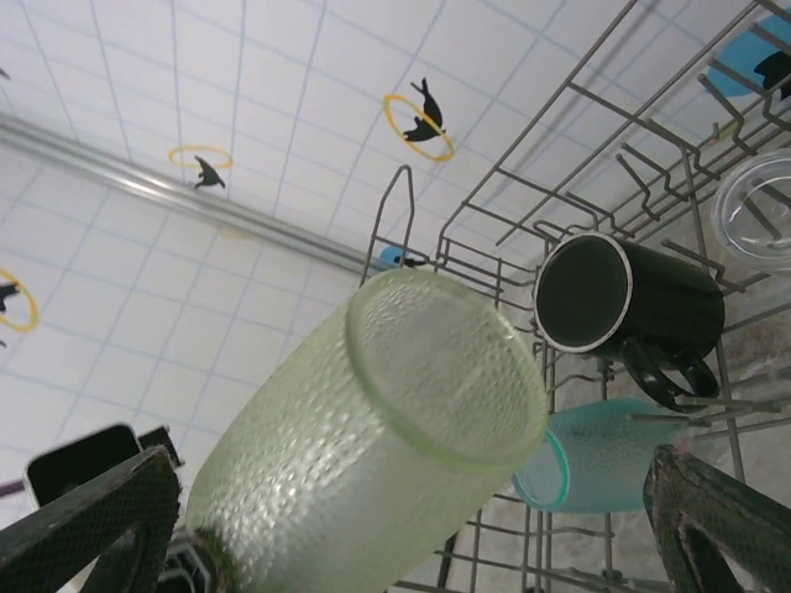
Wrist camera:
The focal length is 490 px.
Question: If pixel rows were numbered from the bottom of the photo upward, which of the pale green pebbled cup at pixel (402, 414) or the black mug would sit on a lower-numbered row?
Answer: The pale green pebbled cup

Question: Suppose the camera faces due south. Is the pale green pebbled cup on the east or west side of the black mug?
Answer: East

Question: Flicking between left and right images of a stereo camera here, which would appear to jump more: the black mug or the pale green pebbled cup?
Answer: The pale green pebbled cup

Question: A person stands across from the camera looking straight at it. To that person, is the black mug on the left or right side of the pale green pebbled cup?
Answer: Left

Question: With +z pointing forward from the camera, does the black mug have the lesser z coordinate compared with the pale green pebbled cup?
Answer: No

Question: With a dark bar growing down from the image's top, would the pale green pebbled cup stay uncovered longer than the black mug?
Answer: Yes

